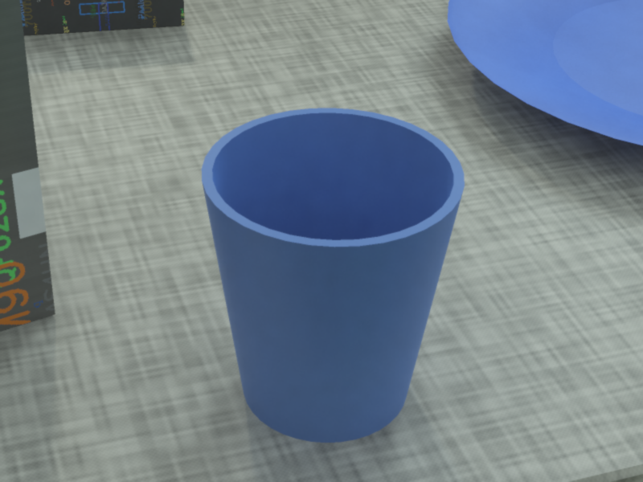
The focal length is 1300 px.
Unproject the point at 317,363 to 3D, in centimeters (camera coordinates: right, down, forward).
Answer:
(-0.1, 3.4, 36.3)

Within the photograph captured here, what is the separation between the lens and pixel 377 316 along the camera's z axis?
13.94 inches

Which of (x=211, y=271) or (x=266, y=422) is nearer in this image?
(x=266, y=422)

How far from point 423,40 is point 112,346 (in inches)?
10.14

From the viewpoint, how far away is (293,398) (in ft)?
1.232

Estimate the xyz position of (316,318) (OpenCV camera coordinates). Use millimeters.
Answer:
(-1, 21, 351)

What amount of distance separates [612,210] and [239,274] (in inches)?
7.65

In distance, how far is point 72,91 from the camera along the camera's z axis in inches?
22.13

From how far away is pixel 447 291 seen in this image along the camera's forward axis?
450mm

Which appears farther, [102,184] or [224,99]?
[224,99]

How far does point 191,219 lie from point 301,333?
5.40 inches

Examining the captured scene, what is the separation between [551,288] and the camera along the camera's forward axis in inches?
17.85

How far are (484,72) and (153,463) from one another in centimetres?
24.6

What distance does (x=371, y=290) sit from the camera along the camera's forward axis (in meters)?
0.346

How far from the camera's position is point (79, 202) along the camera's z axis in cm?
49.0

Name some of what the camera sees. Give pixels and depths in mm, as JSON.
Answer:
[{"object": "cup", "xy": [327, 296], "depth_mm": 345}]

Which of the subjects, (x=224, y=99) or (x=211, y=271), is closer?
(x=211, y=271)

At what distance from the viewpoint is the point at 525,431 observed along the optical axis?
0.393 meters
